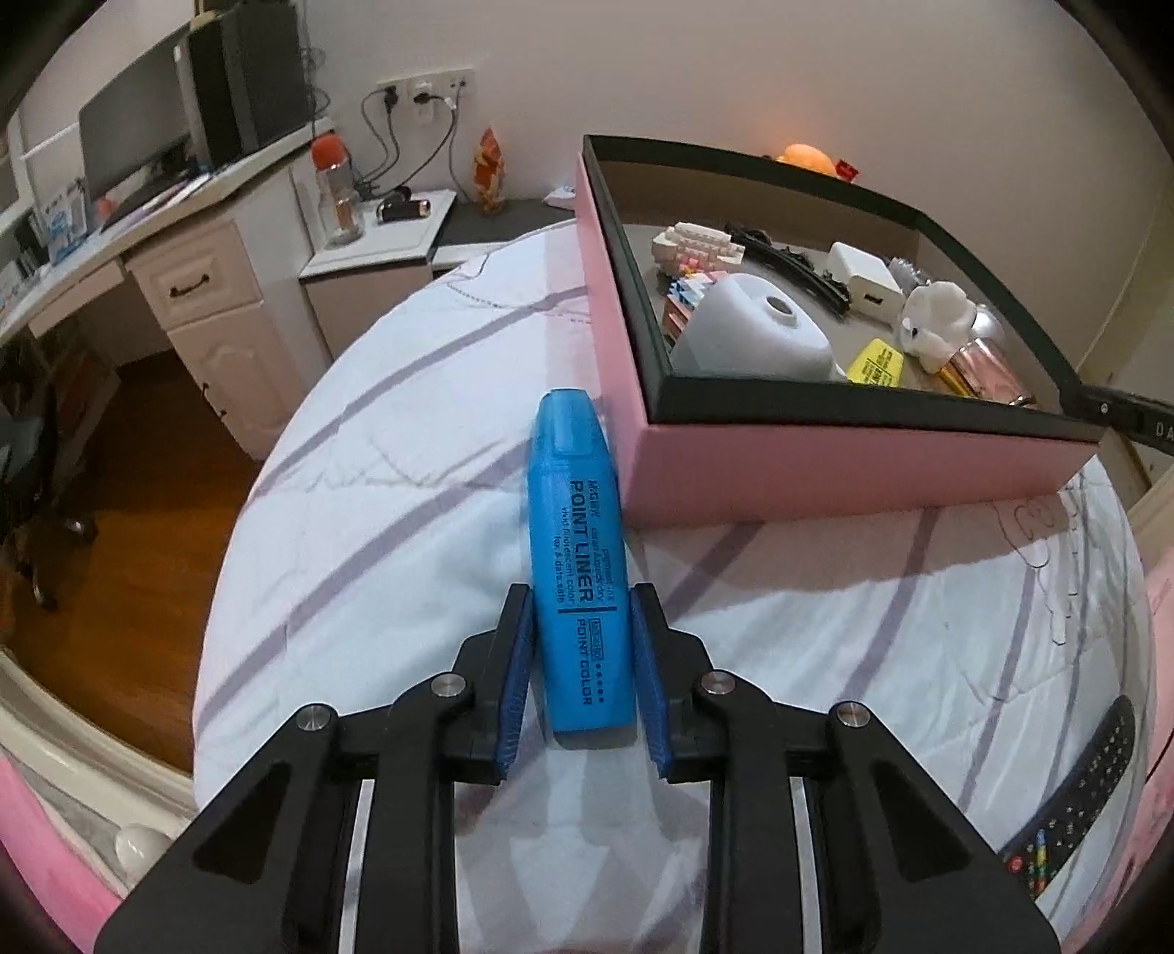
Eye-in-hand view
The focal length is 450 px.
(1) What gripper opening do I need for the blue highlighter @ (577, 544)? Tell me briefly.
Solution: 2.4 cm, roughly.
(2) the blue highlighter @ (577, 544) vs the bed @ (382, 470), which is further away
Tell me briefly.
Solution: I think the bed.
